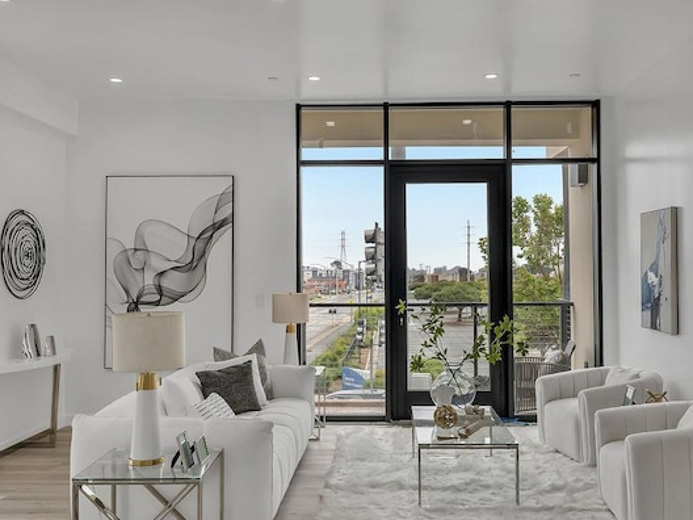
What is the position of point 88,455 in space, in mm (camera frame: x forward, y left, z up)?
(3767, 1263, -955)

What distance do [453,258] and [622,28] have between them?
8.96 ft

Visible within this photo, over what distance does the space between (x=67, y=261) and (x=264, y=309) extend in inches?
72.9

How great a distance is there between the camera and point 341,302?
7.02 m

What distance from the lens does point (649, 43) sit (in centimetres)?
519

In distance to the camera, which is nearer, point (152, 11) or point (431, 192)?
point (152, 11)

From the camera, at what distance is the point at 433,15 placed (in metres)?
4.58

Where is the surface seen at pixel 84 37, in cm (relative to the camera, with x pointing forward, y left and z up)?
(509, 174, 148)

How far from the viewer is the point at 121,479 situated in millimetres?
3241

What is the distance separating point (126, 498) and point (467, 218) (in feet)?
13.9

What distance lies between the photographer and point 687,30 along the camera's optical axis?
487cm

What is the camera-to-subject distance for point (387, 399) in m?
6.92

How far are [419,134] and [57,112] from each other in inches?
125

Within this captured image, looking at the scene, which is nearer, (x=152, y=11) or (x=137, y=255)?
(x=152, y=11)

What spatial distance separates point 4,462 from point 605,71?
5428 mm

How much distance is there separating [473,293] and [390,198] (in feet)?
3.81

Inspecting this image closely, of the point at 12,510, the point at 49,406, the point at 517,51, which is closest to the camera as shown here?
the point at 12,510

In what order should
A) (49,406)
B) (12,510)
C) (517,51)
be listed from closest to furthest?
1. (12,510)
2. (517,51)
3. (49,406)

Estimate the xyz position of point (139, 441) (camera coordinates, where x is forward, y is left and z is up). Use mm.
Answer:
(3433, 925, -814)

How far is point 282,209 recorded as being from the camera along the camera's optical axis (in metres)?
6.92

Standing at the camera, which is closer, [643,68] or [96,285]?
[643,68]

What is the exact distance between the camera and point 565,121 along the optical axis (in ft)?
22.9

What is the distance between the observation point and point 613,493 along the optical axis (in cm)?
407
